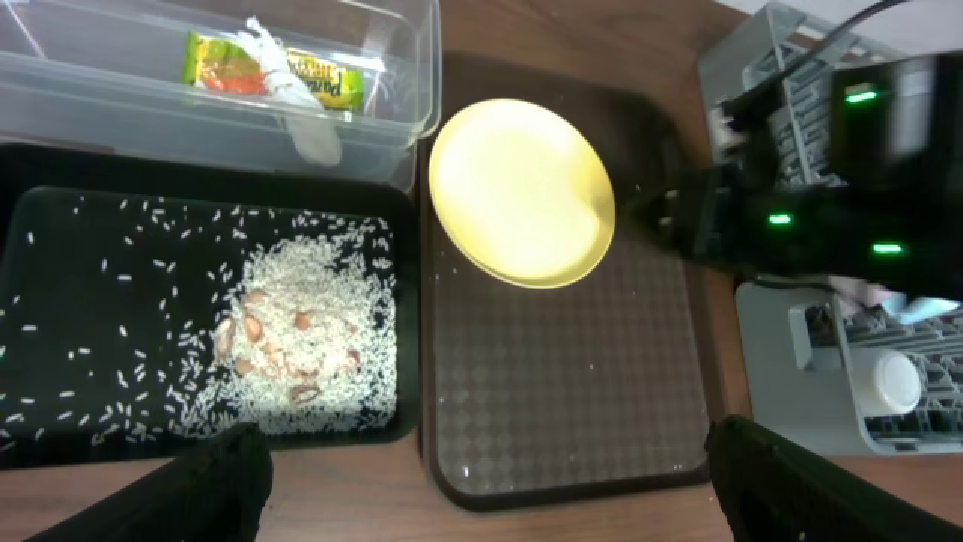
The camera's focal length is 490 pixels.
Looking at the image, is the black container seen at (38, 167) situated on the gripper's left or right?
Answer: Left
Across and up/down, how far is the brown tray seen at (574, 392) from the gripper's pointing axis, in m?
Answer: Right: 0.077 m / down: 0.207 m
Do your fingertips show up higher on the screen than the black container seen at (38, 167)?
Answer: No
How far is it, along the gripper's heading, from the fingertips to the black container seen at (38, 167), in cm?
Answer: ~23.3 cm
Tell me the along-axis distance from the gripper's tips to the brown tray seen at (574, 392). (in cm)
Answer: ~26.3 cm
